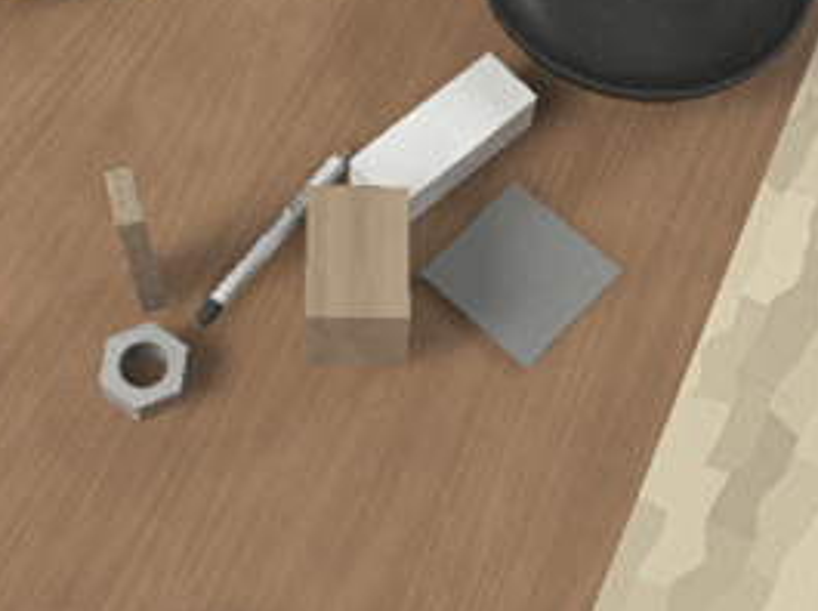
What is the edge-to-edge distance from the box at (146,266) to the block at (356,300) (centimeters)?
6
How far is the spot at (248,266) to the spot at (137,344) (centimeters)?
6
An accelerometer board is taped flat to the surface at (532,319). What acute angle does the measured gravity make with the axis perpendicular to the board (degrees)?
0
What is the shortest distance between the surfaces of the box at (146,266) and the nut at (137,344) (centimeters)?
1
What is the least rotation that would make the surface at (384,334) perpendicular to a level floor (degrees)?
0
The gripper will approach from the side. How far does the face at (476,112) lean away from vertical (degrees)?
90
